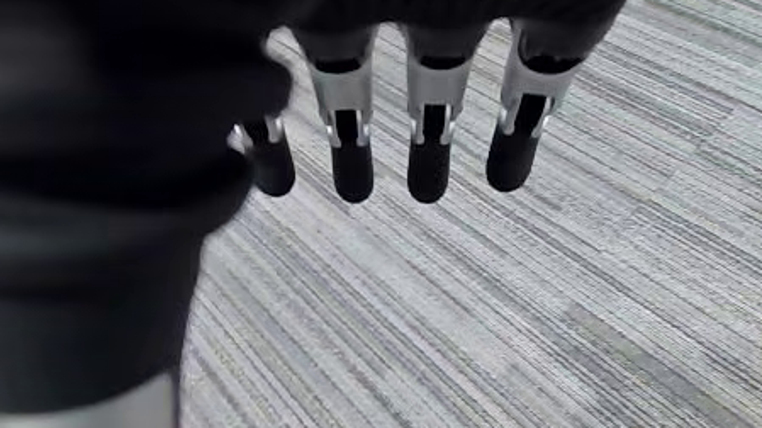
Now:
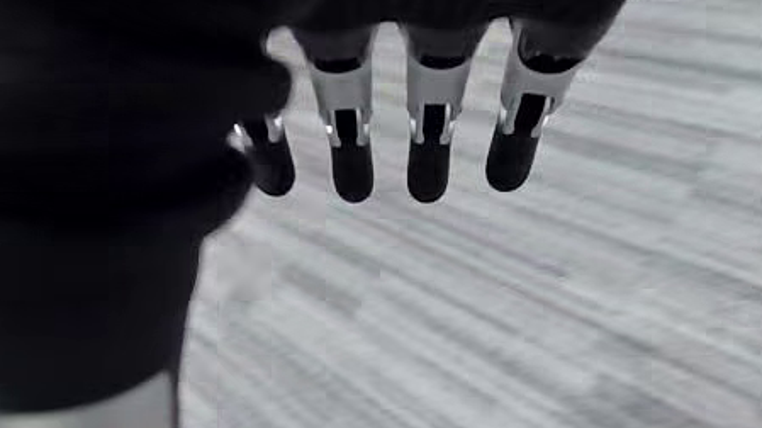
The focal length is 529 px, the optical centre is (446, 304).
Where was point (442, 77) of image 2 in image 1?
on the gripper
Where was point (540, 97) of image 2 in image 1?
on the gripper
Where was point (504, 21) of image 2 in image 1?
on the gripper
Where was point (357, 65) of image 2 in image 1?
on the gripper
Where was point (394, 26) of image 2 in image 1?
on the gripper
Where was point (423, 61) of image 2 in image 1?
on the gripper
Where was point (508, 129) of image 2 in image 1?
on the gripper
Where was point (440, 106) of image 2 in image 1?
on the gripper
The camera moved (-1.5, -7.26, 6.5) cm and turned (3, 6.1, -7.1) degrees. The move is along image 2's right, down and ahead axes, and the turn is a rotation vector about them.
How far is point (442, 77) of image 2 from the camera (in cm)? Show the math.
In image 1: it moves with the camera, so can't triangulate
Depth: about 14.2 cm
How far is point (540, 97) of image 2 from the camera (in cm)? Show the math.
In image 1: it moves with the camera, so can't triangulate
Depth: about 15.4 cm
